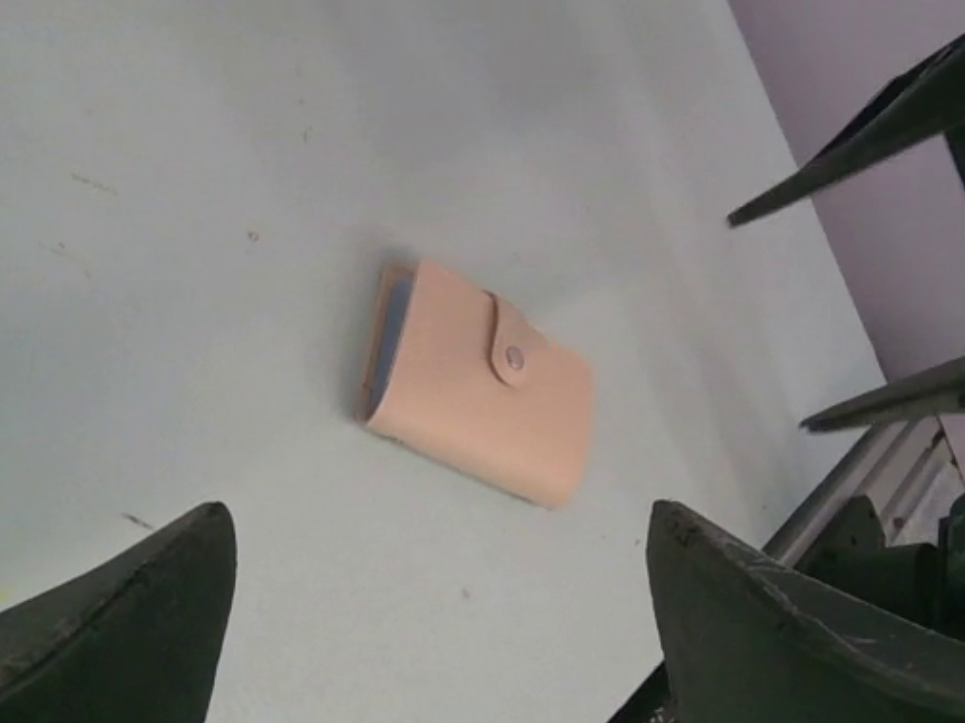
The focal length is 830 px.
The length of the card holder is what? Roughly is fine. Answer: About 11 centimetres.
